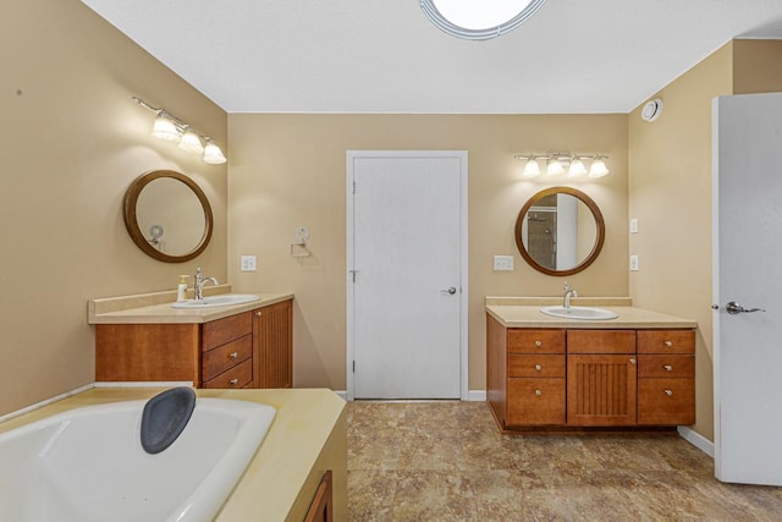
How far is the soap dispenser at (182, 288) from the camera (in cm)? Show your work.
Edge pixels: (184, 274), (180, 302)
Actual span ≈ 16.6 cm
Span in pixels = √((184 - 180)² + (302 - 274)²) = 28 px
Focal length ≈ 350 px
Distance = focal length · actual span / span in pixels = 350 · 16.6 / 28 = 207.5 cm
